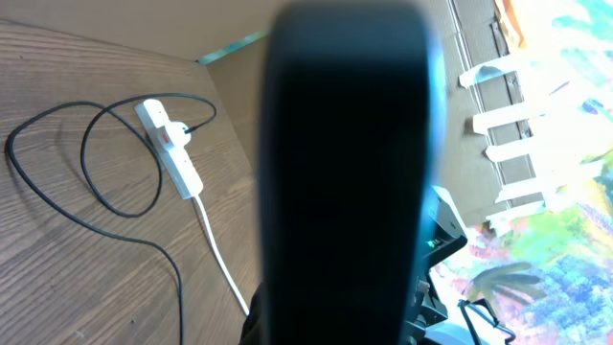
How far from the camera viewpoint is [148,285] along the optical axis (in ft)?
1.549

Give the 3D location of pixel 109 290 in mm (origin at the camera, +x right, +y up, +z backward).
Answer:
(-262, -156, -408)

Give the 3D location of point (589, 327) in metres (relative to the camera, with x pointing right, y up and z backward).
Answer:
(0.979, -0.534, -1.073)

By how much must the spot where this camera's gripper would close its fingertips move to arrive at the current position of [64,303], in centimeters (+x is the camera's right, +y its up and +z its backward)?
(-27.6, -11.4, -25.6)

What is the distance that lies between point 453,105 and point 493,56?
0.565ft

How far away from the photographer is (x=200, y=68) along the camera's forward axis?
0.961m

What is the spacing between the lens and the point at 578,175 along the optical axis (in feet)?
3.135

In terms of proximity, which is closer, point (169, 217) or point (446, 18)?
point (169, 217)

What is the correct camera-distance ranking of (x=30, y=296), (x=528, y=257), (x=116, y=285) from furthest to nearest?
(x=528, y=257) > (x=116, y=285) > (x=30, y=296)

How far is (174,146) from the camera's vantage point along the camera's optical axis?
23.27 inches

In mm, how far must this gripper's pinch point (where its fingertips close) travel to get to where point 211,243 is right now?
624

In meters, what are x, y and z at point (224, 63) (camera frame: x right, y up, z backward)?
(-0.270, 0.357, -1.014)

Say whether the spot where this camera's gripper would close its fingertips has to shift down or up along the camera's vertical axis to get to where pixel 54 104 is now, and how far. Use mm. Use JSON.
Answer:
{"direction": "up", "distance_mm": 129}

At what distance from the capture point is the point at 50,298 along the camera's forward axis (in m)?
0.340

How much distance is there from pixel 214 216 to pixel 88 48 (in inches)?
15.77

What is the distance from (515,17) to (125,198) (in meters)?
1.063

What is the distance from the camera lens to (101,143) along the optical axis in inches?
19.01

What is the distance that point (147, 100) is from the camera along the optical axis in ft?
2.095

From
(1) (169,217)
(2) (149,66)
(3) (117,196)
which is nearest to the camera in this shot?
(3) (117,196)

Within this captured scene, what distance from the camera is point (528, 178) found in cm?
97.5

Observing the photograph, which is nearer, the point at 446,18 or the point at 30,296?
the point at 30,296

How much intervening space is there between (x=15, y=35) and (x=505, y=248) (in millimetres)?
1306

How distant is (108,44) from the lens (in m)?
0.586

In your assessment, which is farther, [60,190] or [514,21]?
[514,21]

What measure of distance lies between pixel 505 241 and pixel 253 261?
83.3cm

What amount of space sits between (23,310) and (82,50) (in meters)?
0.411

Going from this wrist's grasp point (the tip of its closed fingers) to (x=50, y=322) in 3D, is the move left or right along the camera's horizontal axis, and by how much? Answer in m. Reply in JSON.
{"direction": "left", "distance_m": 0.275}
